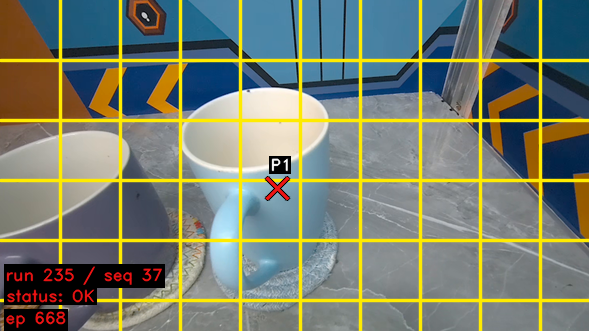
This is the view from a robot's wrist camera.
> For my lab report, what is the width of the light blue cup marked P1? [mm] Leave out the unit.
69
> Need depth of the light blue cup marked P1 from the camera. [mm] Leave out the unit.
132
